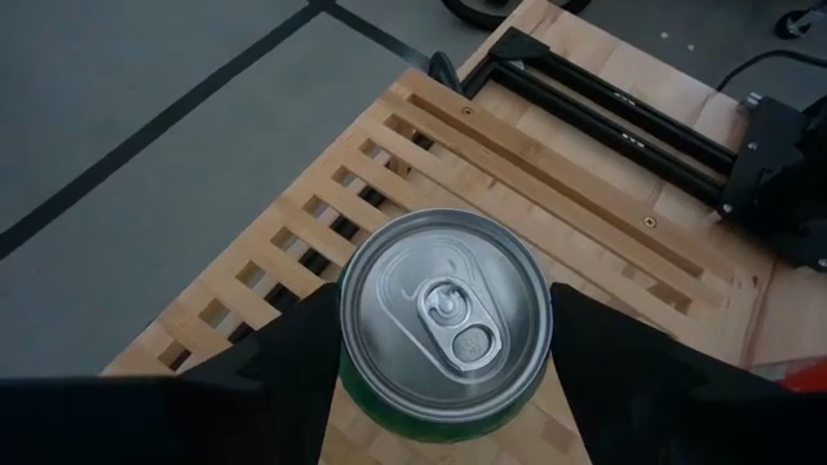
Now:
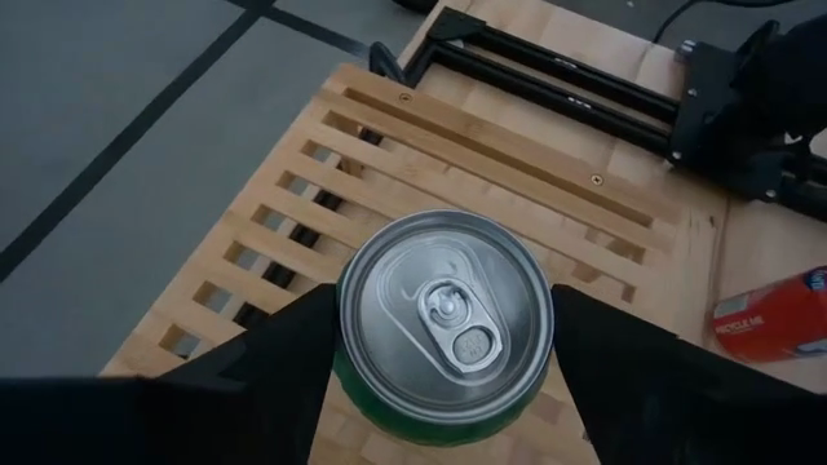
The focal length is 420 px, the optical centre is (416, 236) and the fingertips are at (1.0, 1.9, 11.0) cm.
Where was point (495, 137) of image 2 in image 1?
[549, 162]
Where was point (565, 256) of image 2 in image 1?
[600, 289]
